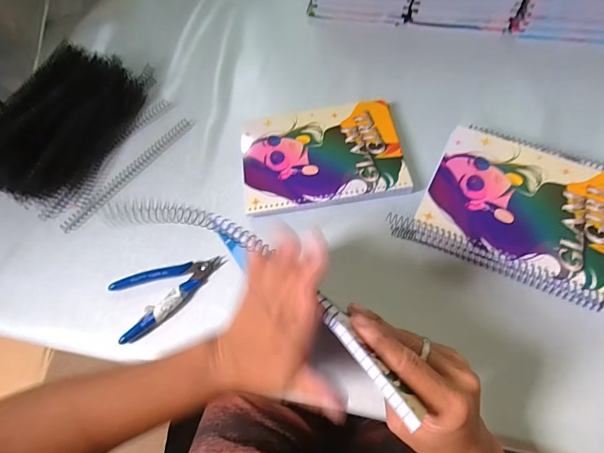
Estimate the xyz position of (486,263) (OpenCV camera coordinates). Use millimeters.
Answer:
(186, 36, 351)

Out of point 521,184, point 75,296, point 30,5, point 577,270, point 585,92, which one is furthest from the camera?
point 30,5

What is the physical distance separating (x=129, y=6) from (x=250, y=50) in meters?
0.254

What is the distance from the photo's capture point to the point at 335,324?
22.5 centimetres

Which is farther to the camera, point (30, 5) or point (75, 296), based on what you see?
point (30, 5)

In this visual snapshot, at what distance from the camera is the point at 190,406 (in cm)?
27.4

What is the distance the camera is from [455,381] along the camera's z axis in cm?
22.1

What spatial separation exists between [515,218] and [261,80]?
1.300 ft

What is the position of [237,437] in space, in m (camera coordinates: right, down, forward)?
(-0.080, 0.265, 0.461)

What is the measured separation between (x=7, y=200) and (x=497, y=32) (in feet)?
2.380

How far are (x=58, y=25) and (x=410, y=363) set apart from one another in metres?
0.750

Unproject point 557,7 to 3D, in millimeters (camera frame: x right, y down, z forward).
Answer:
(361, -308, 487)

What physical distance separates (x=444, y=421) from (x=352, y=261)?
0.207 meters

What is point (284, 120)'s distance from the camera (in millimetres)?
482

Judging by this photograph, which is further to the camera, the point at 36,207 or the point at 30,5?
the point at 30,5

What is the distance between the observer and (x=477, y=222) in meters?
0.364

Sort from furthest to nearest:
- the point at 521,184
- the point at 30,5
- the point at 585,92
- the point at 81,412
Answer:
1. the point at 30,5
2. the point at 585,92
3. the point at 521,184
4. the point at 81,412

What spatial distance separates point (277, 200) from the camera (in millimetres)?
427

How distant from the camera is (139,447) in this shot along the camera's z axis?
20.02 inches

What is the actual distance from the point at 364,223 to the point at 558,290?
0.202 m

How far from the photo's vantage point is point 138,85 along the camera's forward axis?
1.780 ft

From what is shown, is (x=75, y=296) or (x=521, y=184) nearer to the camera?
(x=521, y=184)

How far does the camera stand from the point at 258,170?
0.449m
